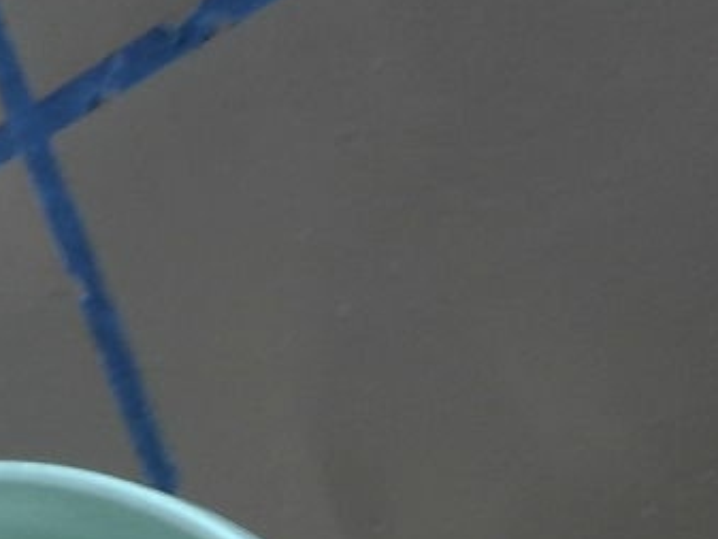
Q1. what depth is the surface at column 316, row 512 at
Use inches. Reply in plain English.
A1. Approximately 9.0 inches.

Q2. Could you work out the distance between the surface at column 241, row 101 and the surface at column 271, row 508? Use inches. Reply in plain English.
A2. They're about 3.8 inches apart.

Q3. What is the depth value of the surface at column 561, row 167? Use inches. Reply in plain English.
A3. That's 8.2 inches.

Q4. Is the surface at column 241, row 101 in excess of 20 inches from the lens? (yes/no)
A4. no

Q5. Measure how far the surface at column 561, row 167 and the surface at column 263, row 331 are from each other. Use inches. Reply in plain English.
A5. Roughly 3.1 inches in a straight line.

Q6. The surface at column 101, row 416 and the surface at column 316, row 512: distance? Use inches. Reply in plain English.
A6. Around 2.5 inches, point to point.

